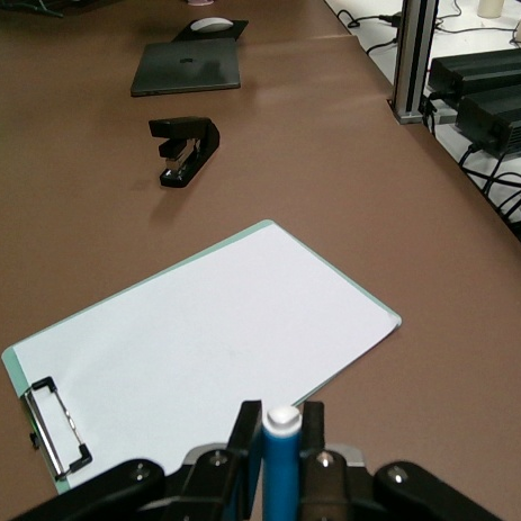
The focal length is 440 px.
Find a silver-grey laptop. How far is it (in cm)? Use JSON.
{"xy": [199, 64], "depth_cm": 93.4}
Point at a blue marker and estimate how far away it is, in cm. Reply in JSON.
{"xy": [281, 422], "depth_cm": 15.3}
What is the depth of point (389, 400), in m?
0.359
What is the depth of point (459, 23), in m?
1.214
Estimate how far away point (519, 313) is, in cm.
42.7
